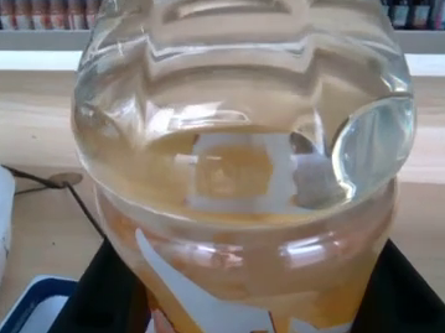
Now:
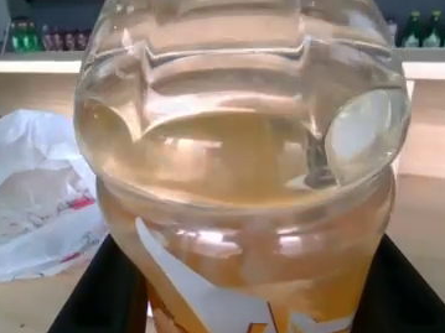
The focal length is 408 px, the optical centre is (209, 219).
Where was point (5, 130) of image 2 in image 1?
out of view
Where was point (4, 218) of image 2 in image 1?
out of view
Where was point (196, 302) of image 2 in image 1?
moved
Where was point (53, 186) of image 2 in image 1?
out of view
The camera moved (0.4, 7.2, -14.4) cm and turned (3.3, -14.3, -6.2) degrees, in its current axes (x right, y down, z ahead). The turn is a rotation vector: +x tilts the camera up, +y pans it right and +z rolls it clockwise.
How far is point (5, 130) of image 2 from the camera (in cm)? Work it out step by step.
In image 1: out of view, so can't triangulate
Depth by eye ≈ 57.9 cm
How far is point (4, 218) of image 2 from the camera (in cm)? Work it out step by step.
In image 1: out of view, so can't triangulate
Depth by eye ≈ 55.6 cm
